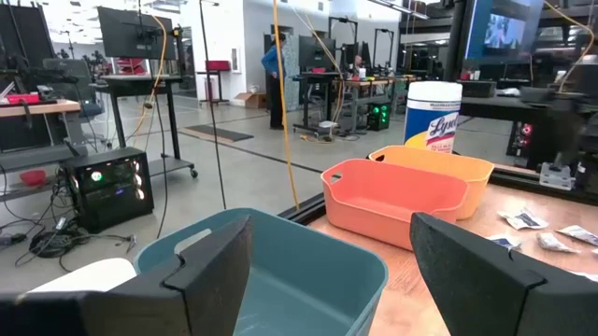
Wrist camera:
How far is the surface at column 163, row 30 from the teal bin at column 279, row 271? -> 231 cm
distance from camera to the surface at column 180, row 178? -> 259 cm
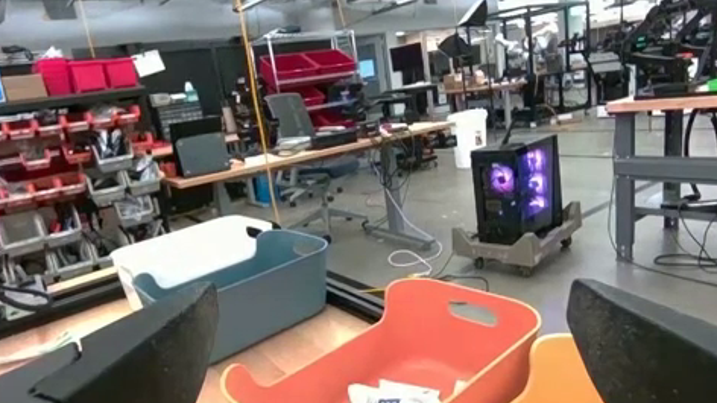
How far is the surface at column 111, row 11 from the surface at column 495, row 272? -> 415 cm
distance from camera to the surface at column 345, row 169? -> 420 cm
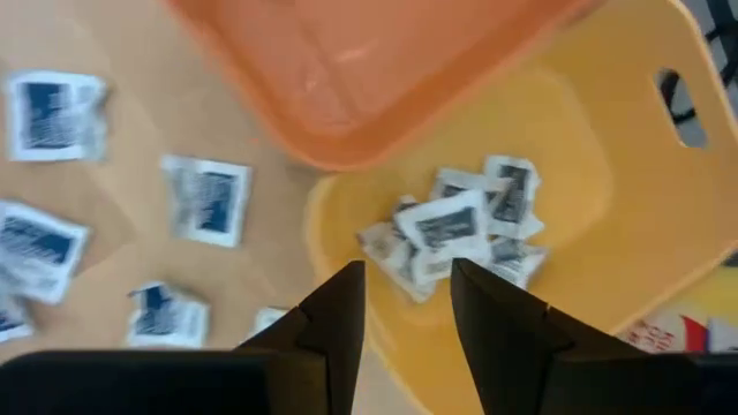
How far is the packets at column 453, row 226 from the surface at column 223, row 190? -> 14 cm
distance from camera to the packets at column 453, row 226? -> 22 cm
